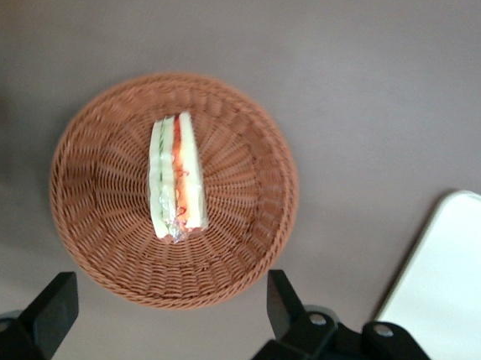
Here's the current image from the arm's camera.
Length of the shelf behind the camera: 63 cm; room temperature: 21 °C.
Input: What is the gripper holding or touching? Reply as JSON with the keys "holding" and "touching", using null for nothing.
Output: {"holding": null, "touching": null}
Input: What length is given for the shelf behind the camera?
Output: The shelf behind the camera is given as 63 cm long.
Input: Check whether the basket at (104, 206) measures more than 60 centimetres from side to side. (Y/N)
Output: N
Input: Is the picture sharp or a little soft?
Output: The picture is a little soft, with fine details slightly blurred.
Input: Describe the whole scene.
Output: A round brown wicker basket sits on a plain grey surface with a wrapped sandwich inside it. Part of a white, round-cornered object shows at the right edge. Black gripper parts reach in from the bottom of the view.
